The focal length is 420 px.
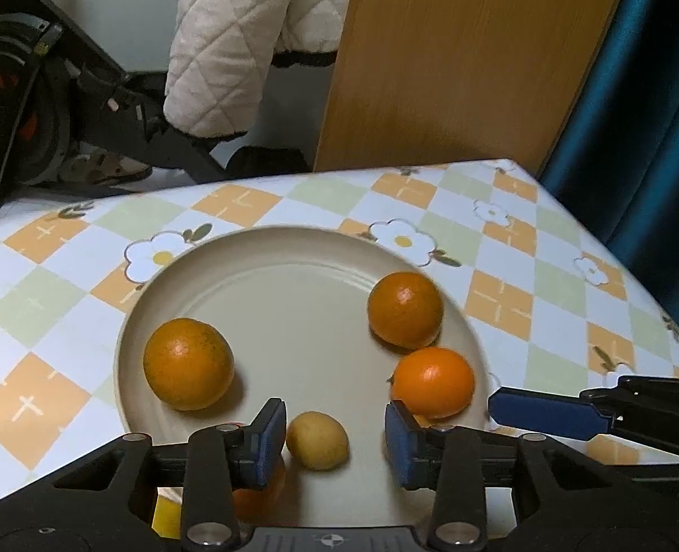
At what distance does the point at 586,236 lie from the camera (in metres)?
0.416

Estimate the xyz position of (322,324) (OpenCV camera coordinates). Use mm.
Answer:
(-10, 28, 248)

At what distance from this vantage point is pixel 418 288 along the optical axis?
0.230 metres

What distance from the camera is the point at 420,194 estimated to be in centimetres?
39.3

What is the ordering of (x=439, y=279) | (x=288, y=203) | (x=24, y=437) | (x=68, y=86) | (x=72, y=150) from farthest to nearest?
(x=72, y=150) → (x=68, y=86) → (x=288, y=203) → (x=439, y=279) → (x=24, y=437)

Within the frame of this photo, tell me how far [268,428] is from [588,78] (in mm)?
561

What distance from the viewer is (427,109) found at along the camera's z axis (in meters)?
0.503

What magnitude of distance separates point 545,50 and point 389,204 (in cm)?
30.9

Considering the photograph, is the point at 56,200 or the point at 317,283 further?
the point at 56,200

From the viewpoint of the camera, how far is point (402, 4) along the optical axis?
1.349 feet

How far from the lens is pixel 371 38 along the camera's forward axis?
445mm

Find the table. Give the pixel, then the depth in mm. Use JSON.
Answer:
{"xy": [33, 289], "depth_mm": 227}

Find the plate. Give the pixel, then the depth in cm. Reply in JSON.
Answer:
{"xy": [287, 266], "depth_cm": 26.9}

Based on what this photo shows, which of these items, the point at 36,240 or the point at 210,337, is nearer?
the point at 210,337

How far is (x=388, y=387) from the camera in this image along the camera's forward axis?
228 millimetres

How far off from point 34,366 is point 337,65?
455mm

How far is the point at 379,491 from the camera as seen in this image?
0.183 m

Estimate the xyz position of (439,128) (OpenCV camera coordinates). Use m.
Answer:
(0.131, -0.194, 0.520)

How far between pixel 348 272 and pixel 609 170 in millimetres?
429
